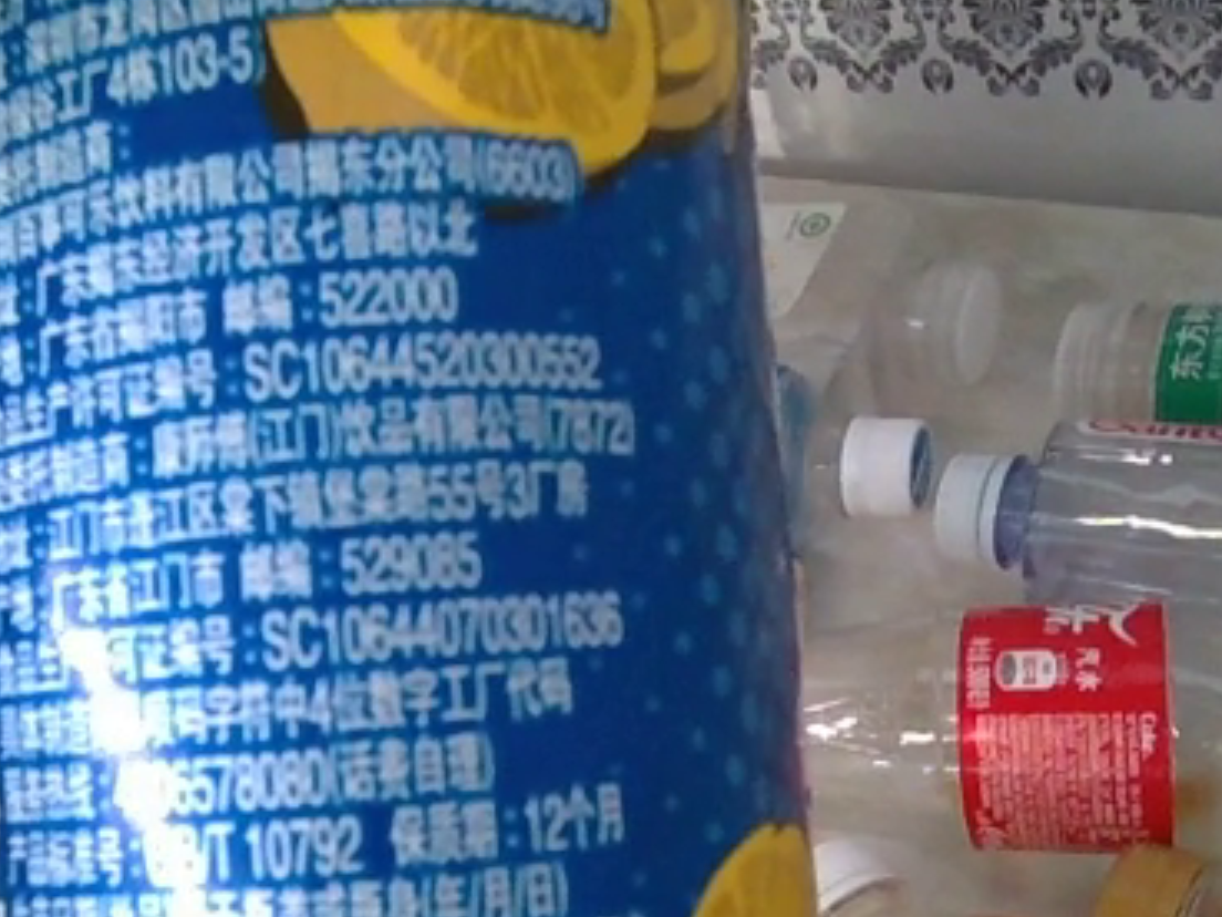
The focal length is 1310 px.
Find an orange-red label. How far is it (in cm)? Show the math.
Pixel: (1067, 735)
Edges: (1061, 609), (1069, 848)
Span in pixels = √((1069 - 1061)² + (848 - 609)²) = 239 px
Actual span ≈ 5.7 cm
Distance from the camera = focal length · actual span / span in pixels = 1310 · 5.7 / 239 = 31.2 cm
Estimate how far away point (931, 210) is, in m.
0.519
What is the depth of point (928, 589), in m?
0.408
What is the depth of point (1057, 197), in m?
0.510
